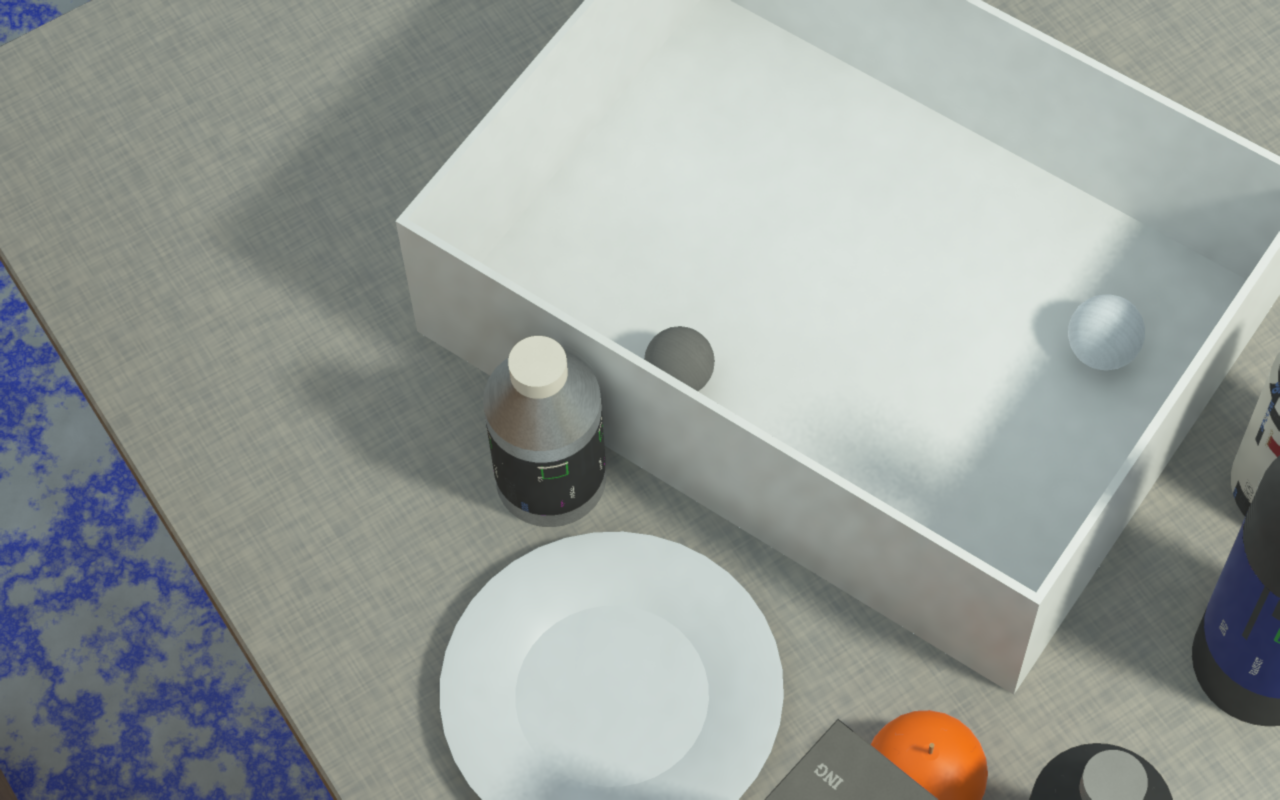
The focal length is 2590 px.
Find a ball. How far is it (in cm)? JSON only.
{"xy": [682, 355], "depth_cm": 143.9}
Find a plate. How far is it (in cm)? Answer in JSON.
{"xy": [611, 676], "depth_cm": 139.0}
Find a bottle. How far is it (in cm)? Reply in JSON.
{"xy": [545, 433], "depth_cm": 135.0}
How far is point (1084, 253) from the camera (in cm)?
151.0
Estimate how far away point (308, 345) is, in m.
1.495
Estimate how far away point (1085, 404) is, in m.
1.463
